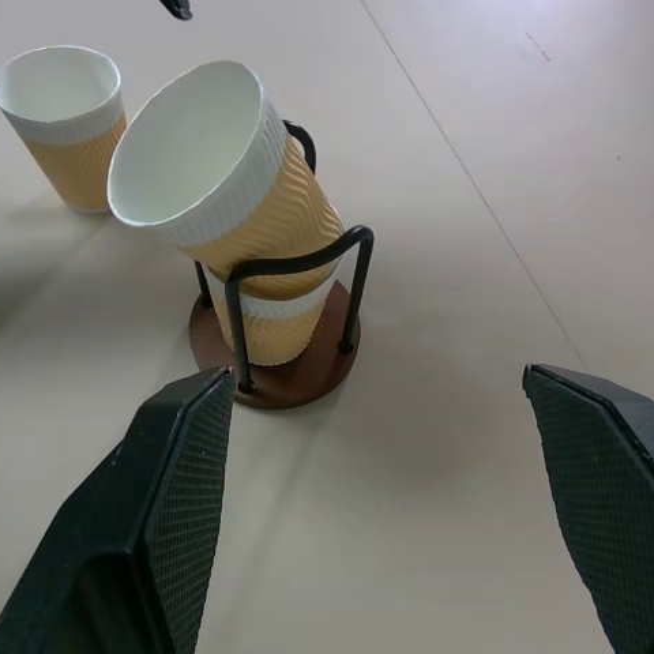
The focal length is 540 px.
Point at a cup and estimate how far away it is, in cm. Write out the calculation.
Pixel: (59, 94)
Endpoints: (32, 153), (120, 93)
Apparent size = sqrt((120 - 32)**2 + (153 - 93)**2) = 107 px
Real size ~ 6.5 cm
Distance from the camera = focal length * real size / apparent size = 540 * 6.5 / 107 = 32.8 cm
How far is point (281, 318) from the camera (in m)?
0.259
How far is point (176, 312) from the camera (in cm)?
34.3
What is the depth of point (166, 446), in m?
0.070
